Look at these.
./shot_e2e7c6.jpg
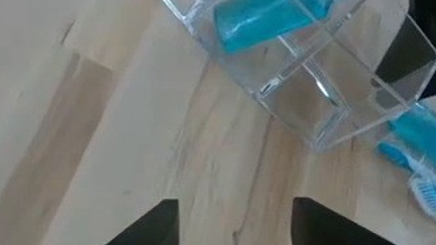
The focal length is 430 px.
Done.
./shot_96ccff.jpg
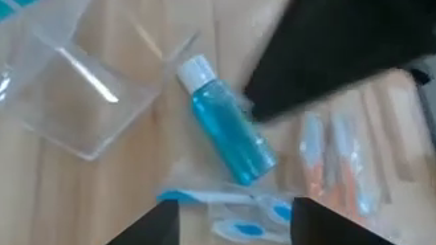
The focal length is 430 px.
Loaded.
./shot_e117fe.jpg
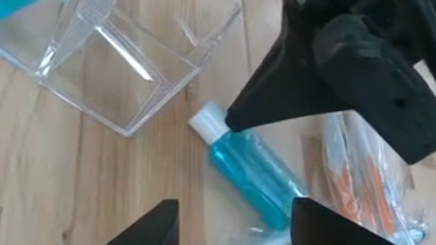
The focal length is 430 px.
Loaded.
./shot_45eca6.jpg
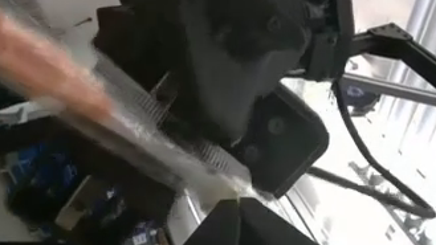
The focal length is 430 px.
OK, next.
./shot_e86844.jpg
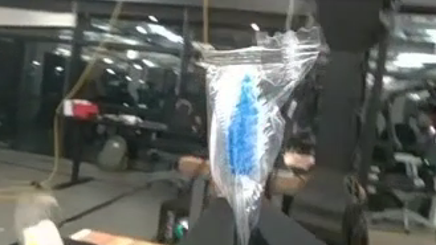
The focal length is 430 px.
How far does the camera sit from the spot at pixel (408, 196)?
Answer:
Around 378 cm.
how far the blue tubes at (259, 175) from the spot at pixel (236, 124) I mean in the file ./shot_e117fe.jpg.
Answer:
Around 4 cm.
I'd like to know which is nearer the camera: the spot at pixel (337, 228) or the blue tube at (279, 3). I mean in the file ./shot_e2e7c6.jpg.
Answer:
The spot at pixel (337, 228).
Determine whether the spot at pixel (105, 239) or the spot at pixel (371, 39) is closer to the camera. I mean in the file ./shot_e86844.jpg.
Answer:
The spot at pixel (371, 39).
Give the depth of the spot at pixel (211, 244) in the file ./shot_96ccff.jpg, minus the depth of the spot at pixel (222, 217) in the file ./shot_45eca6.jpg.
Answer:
17 cm.
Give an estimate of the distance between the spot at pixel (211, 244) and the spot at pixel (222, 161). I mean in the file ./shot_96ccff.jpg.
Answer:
Around 6 cm.
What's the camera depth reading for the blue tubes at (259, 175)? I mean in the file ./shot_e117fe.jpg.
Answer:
Around 27 cm.
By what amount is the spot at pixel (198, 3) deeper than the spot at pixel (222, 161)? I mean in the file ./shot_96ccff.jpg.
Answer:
Around 6 cm.
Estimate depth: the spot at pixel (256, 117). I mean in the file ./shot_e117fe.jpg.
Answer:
Around 25 cm.
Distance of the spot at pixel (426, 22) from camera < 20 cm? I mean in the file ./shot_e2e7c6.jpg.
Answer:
No.
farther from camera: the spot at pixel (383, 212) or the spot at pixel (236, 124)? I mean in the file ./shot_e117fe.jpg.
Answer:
The spot at pixel (383, 212).
